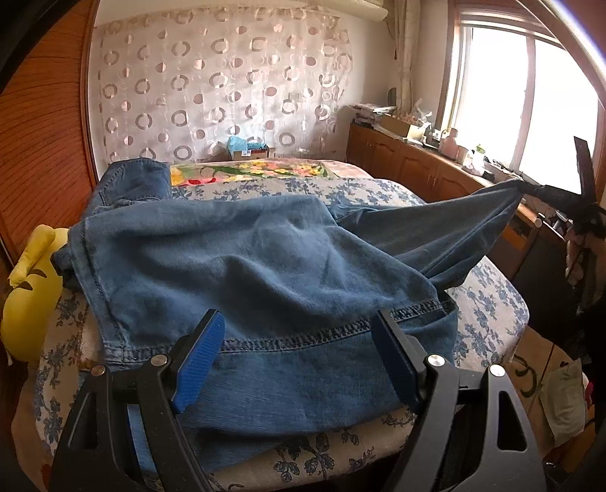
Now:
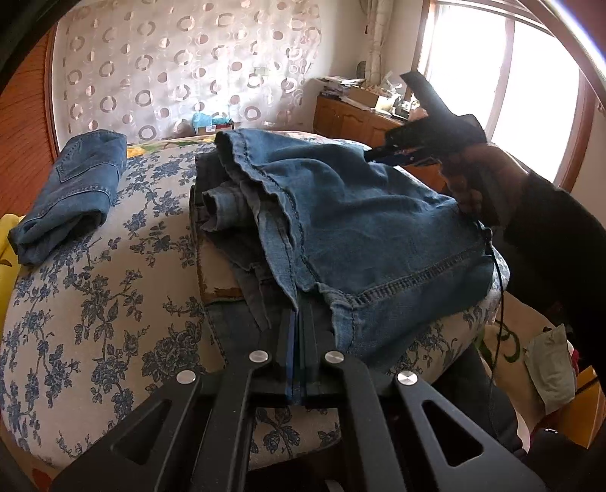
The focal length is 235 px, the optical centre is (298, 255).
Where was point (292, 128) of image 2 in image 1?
[325, 156]
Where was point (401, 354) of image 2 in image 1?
hidden
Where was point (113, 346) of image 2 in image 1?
hidden
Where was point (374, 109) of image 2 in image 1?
[405, 138]
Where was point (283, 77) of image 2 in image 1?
[316, 104]
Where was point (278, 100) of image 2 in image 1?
[312, 127]
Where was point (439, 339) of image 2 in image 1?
hidden
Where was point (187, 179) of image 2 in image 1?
hidden
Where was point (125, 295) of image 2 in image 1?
hidden
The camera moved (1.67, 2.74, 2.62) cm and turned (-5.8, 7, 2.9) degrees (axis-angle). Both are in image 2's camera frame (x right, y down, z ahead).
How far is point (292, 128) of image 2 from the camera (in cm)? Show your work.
In image 1: (325, 156)
Lens distortion: too large to triangulate
Depth ≈ 198.5 cm
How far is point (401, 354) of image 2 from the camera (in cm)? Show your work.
In image 1: hidden, so can't triangulate
Depth ≈ 15.1 cm
